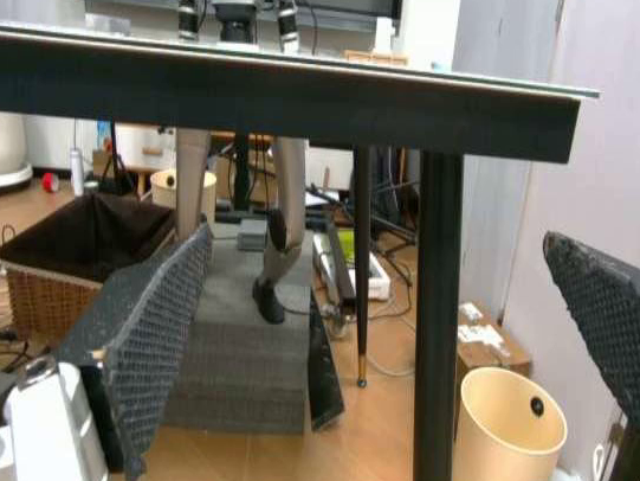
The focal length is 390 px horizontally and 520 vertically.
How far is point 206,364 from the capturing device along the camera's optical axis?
1.113 meters

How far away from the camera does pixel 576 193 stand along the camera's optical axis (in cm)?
93.1

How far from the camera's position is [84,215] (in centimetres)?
133.1

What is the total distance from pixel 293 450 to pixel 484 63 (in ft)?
4.077

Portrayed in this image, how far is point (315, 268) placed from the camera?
187.9 centimetres

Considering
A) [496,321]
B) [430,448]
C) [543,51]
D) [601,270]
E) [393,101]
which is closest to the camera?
[601,270]

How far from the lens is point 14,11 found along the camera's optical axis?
7.814 feet

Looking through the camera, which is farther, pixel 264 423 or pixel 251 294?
pixel 251 294

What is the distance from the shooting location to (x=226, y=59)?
28.1 centimetres

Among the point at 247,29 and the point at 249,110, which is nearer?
the point at 249,110

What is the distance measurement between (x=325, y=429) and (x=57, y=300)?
78.0 cm

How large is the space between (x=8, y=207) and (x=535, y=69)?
2.607 meters

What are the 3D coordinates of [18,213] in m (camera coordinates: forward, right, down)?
(2.120, -1.633, -0.109)

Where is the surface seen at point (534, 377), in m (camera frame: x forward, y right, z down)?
(1.074, 0.617, 0.295)

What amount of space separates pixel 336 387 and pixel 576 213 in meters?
0.746

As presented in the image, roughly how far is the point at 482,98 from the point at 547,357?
94.5cm

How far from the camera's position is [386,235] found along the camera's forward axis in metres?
2.294

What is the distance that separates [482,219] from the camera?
1378mm

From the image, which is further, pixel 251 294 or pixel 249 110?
pixel 251 294

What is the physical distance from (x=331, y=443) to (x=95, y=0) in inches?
94.24

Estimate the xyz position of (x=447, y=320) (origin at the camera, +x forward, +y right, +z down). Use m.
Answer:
(0.413, 0.140, 0.065)

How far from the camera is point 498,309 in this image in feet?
4.098

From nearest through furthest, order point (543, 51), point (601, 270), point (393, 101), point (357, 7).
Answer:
point (601, 270)
point (393, 101)
point (543, 51)
point (357, 7)
